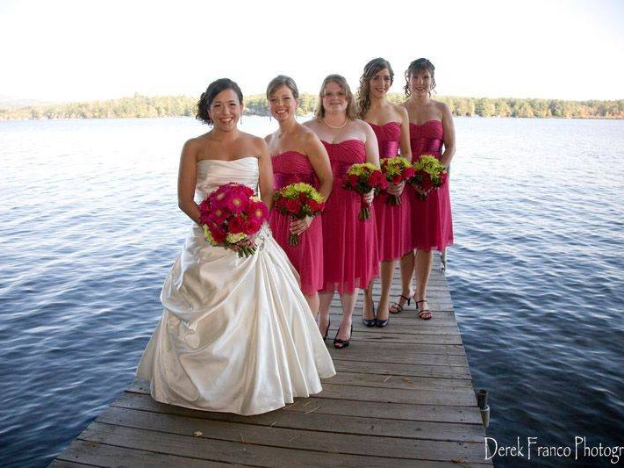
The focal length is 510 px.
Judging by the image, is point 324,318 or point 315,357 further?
point 324,318

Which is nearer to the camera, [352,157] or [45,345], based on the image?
[352,157]

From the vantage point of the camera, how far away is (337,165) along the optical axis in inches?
186

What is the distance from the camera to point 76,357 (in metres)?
7.89

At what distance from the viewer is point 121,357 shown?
26.1 ft

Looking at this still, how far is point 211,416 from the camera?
150 inches

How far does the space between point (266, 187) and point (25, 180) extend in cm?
2676

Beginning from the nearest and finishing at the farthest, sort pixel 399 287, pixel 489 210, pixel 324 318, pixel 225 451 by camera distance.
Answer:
pixel 225 451 < pixel 324 318 < pixel 399 287 < pixel 489 210

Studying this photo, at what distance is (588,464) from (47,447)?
19.8ft

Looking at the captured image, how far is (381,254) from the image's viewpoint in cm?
533

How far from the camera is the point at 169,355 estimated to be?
13.2 feet

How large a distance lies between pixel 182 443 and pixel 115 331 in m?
5.91

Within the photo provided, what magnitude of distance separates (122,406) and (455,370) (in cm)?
279

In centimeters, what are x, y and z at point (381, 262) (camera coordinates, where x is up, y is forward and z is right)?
(-32, 559, 76)

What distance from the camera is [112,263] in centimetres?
1259

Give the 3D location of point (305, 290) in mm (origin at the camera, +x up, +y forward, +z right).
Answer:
(-501, 4579, -54)

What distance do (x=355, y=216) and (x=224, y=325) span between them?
168cm

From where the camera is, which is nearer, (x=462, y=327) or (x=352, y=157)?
(x=352, y=157)

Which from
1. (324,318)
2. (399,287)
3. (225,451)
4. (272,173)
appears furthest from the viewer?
(399,287)

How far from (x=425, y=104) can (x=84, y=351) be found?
631cm

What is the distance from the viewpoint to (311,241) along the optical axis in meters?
4.54

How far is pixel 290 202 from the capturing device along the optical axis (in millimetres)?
4123

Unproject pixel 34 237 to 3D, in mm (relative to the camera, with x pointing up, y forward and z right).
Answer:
(-100, 14850, -7984)
